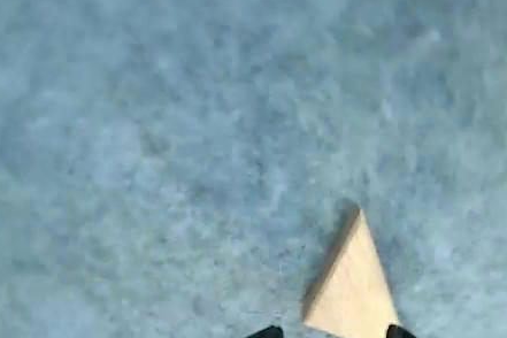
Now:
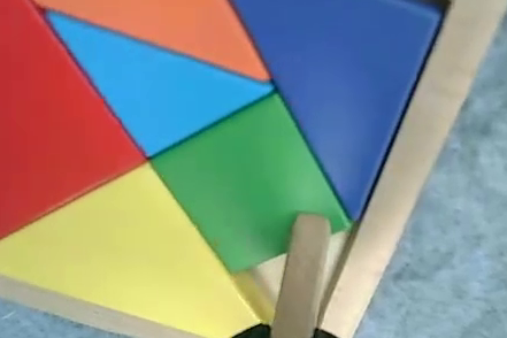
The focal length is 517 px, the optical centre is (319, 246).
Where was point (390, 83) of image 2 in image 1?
out of view
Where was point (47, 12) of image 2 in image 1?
out of view
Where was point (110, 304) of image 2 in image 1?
out of view
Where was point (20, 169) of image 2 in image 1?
out of view
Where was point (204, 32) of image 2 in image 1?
out of view
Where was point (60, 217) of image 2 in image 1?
out of view
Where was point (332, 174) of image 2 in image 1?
out of view
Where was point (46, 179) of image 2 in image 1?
out of view
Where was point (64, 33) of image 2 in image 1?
out of view
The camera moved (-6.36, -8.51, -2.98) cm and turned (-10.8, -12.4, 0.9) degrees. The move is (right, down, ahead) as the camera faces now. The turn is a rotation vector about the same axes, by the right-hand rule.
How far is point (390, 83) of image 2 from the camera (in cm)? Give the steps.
Match in image 1: out of view, so can't triangulate
Estimated depth ~ 10.6 cm
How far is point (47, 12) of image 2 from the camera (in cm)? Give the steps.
Match in image 1: out of view, so can't triangulate
Estimated depth ~ 10.5 cm
